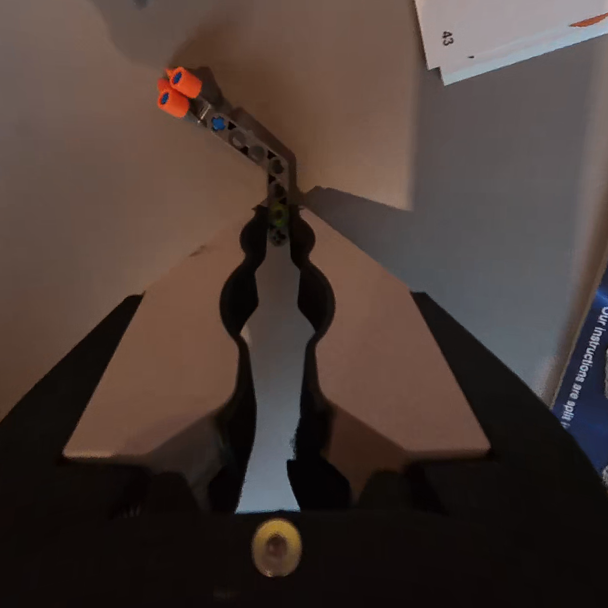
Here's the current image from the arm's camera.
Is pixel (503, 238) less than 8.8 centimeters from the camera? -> no
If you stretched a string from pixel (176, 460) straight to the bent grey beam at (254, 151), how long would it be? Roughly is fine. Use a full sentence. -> The segment joining pixel (176, 460) and the bent grey beam at (254, 151) has a length of 11 centimeters.
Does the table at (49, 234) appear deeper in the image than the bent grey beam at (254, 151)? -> yes
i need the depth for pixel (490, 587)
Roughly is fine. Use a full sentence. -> From the viewpoint of this photo, pixel (490, 587) is 5 centimeters away.
